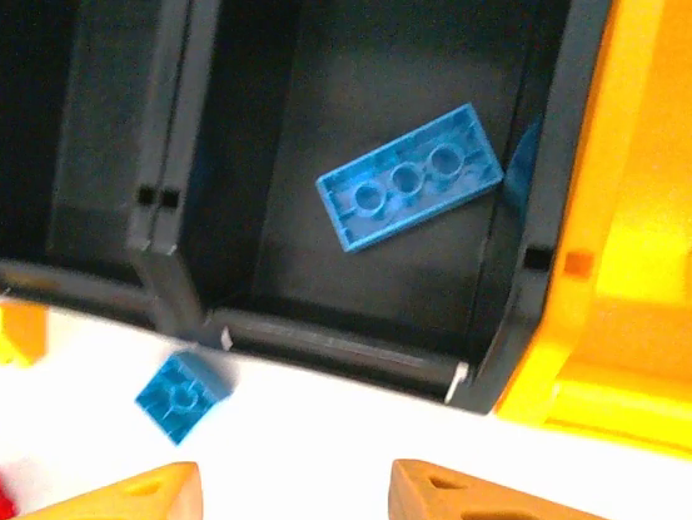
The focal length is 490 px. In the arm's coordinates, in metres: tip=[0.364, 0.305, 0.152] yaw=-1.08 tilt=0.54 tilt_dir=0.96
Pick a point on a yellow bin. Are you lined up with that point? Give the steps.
Yellow bin: at (630, 251)
Where the gripper would land: (371, 382)
Error right in the image: about 0.102 m
Error up in the image: about 0.055 m
Image right, in the arm's axes = (cos(yaw), sin(yaw)) = (cos(-1.08), sin(-1.08)) = (0.471, -0.882)
Image up, in the arm's axes = (-sin(yaw), cos(yaw)) = (0.882, 0.471)
Move = error right * image right + error up * image up = 0.102 * (0.471, -0.882) + 0.055 * (0.882, 0.471) = (0.097, -0.064) m
Target = tip + move = (0.364, 0.305) + (0.097, -0.064) = (0.461, 0.241) m
Length of the move = sqrt(0.097^2 + (-0.064)^2) = 0.116 m
Lined up (within 0.02 m)? 0.116 >= 0.02, so no
